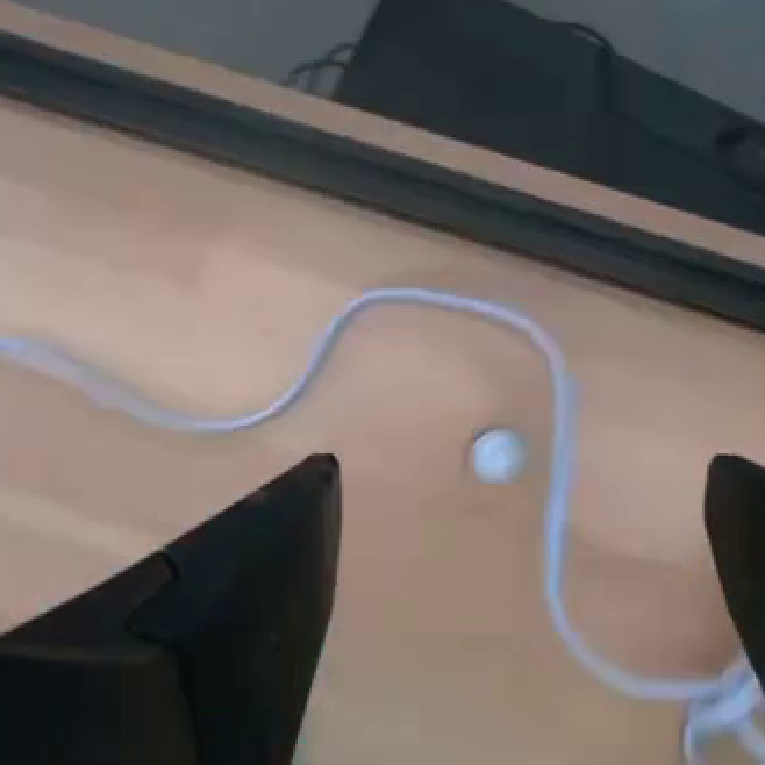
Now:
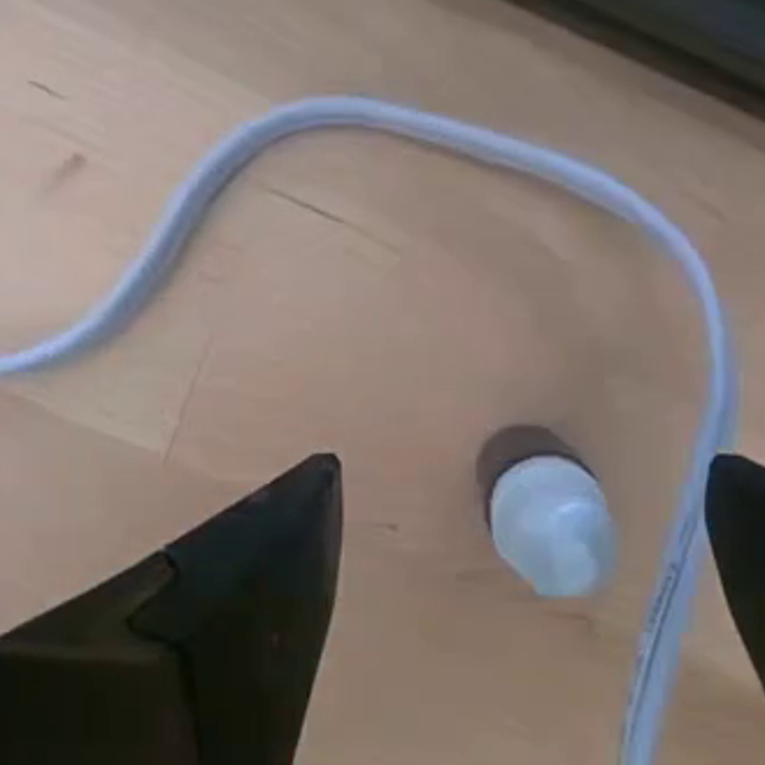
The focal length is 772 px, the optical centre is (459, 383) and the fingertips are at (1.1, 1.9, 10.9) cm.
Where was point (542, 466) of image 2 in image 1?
[494, 434]
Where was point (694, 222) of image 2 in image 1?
[552, 328]
